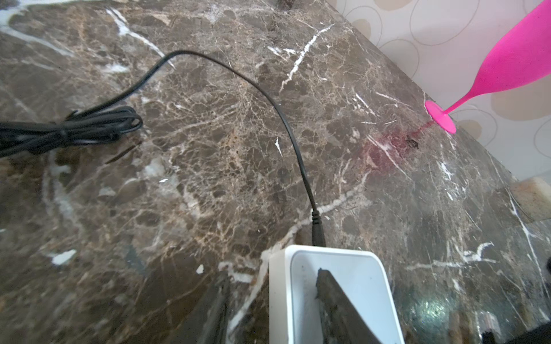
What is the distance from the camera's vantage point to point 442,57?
0.41 metres

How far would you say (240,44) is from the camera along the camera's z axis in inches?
8.30

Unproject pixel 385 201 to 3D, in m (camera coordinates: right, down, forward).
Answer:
(0.109, 0.027, 0.187)

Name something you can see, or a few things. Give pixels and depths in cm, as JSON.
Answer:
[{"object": "power lead", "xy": [286, 127], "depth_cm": 17.8}]

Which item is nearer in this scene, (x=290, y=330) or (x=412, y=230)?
(x=290, y=330)

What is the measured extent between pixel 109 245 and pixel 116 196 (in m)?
0.02

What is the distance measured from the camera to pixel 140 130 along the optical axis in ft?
0.40

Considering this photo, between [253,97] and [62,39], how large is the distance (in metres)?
0.14

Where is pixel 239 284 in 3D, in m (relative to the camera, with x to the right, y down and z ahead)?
(-0.018, 0.057, 0.105)

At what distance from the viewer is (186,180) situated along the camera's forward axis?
0.12m

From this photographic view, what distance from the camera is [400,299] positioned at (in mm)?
142

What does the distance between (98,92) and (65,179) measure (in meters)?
0.06

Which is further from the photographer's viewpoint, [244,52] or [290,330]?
[244,52]

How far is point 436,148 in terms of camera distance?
0.959ft

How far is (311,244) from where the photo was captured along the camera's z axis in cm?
13.3

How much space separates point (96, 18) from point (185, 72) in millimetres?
73

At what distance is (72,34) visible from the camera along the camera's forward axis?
0.440ft

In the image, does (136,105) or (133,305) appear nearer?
(133,305)
